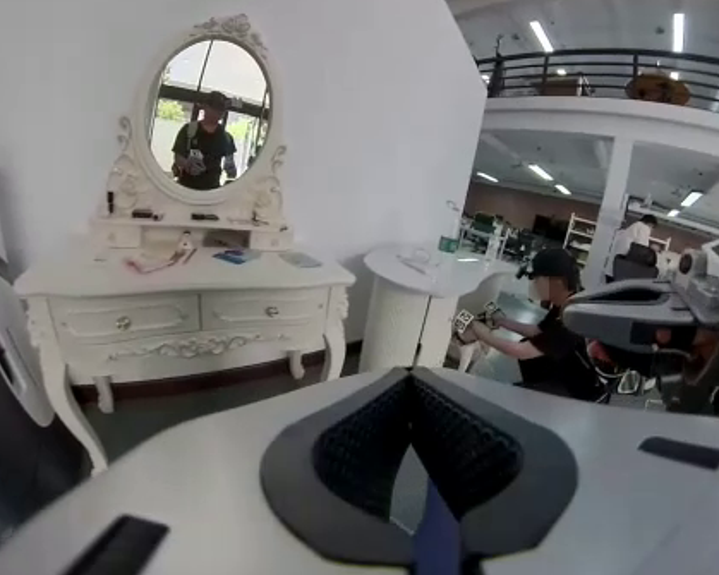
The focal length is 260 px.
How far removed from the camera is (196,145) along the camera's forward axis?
2.650 ft

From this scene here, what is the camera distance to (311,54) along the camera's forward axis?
819mm

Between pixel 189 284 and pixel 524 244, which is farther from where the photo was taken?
pixel 524 244

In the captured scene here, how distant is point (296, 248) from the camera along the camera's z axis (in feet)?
3.578

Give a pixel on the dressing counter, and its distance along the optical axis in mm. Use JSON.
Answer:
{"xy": [181, 309], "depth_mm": 652}

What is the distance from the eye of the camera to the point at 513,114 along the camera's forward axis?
2.661 metres

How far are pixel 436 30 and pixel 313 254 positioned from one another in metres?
1.515

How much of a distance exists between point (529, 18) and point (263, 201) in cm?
562.8

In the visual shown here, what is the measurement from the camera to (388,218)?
1.431m

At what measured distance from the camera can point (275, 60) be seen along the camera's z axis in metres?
0.766

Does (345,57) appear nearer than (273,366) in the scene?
Yes

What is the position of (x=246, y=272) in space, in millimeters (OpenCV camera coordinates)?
(-345, -41, 777)

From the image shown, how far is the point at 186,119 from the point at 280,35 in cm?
48.4

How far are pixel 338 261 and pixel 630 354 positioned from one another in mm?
1273

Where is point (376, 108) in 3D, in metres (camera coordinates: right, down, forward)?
(0.059, -0.880, 1.094)

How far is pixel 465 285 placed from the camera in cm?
104.6

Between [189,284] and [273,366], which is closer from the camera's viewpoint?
[189,284]

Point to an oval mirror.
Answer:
(213,114)

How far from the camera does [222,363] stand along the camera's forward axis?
49.97 inches
